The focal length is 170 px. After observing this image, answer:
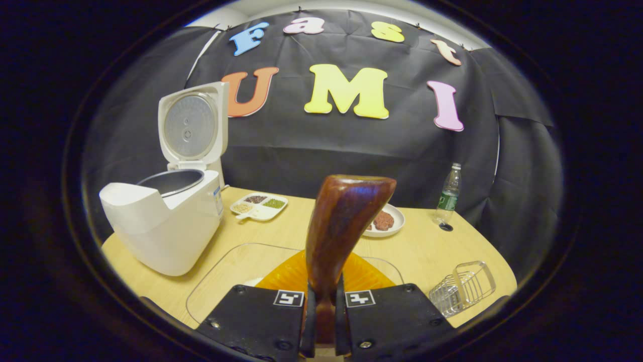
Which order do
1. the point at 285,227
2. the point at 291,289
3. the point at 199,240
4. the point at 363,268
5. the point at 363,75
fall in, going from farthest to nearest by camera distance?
the point at 363,75 → the point at 285,227 → the point at 199,240 → the point at 363,268 → the point at 291,289

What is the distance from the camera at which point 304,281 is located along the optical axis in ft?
0.279

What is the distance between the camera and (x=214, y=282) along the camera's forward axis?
182mm

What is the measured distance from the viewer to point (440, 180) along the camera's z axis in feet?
2.016

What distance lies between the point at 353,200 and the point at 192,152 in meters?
0.463

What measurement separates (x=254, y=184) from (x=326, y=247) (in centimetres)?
69.4

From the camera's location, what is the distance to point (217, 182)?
0.310 meters

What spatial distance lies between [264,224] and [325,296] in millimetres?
372

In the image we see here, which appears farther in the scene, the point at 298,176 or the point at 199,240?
the point at 298,176

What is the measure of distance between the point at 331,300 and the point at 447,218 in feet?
1.741

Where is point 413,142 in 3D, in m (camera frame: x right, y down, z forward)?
(0.381, -0.202, 0.584)

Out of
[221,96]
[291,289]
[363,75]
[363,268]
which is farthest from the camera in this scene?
[363,75]

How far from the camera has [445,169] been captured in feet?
1.948

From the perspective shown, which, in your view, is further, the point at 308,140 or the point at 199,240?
the point at 308,140

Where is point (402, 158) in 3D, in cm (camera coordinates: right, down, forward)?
(33.2, -12.7, 61.0)

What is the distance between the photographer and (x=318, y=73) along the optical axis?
1.805 feet

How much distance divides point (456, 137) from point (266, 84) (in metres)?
0.922

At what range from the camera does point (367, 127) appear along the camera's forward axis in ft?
1.960

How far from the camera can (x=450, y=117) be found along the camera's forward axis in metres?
0.505

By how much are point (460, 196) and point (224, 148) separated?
1.014m

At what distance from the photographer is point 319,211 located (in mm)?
63

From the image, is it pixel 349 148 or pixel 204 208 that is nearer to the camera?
pixel 204 208

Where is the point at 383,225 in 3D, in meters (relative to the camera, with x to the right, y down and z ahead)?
(0.164, 0.127, 0.407)
